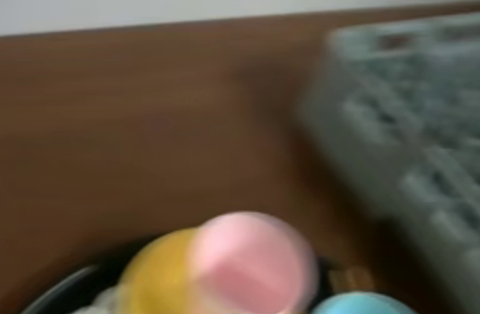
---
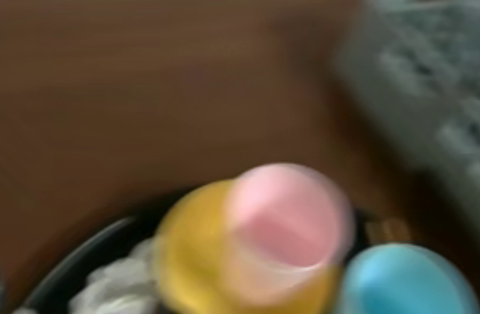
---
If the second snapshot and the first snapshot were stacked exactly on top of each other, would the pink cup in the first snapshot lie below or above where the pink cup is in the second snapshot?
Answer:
below
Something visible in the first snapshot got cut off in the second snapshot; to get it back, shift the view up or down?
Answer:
up
